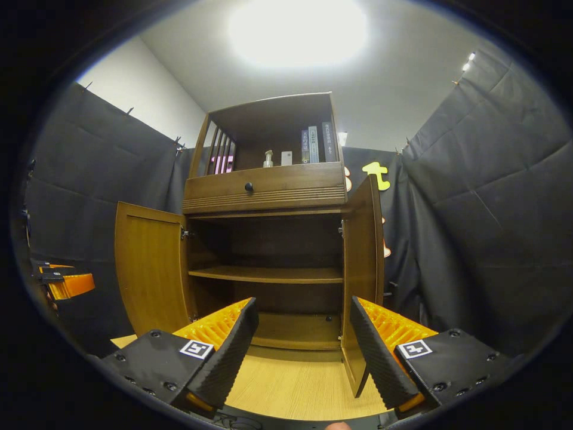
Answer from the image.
Input: What's the z-distance of point (272, 184) from the camera?
Output: ~584 millimeters.
Input: What's the z-distance of point (194, 194) from the camera?
Output: ~632 millimeters.
Input: What's the z-distance of point (270, 227) from the camera?
Output: ~961 millimeters.
